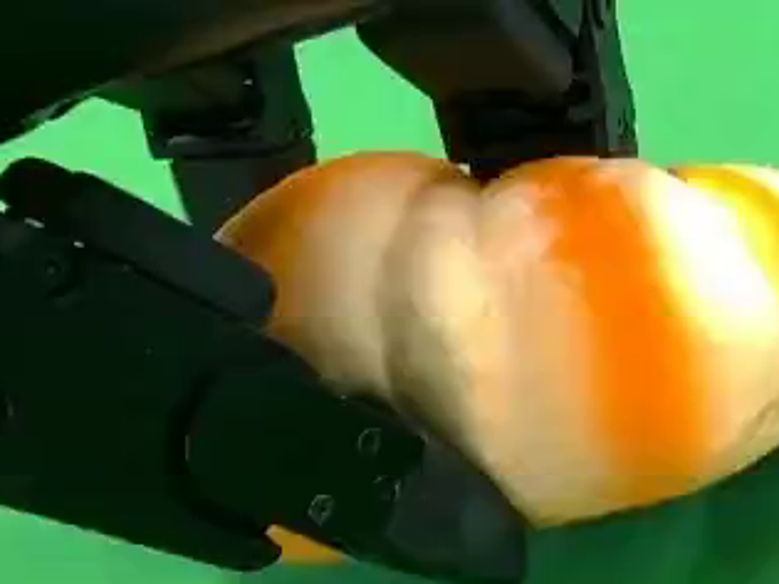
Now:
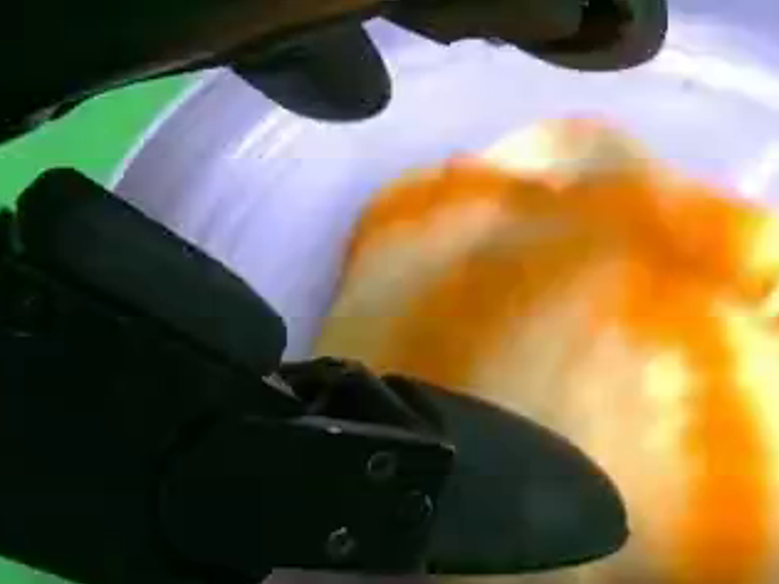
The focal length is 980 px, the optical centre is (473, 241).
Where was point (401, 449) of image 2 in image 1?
on the gripper
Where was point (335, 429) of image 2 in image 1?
on the gripper
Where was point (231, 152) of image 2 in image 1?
out of view
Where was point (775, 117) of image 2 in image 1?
out of view
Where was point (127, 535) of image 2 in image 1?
on the gripper
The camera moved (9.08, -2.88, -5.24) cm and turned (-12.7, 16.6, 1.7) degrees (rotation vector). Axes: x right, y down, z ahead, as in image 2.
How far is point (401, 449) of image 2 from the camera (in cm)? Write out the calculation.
In image 1: it moves with the camera, so can't triangulate
Depth by eye ~ 10.0 cm
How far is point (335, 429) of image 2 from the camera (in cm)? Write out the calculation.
In image 1: it moves with the camera, so can't triangulate
Depth by eye ~ 9.7 cm
